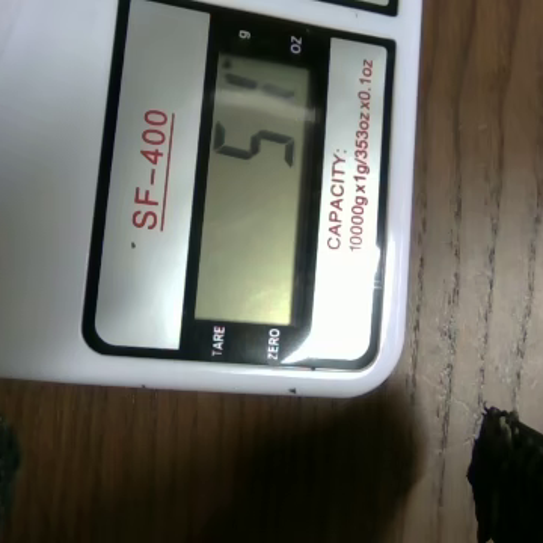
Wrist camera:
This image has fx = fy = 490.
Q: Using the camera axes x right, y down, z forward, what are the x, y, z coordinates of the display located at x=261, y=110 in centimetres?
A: [0.2, -3.2, 9.7]
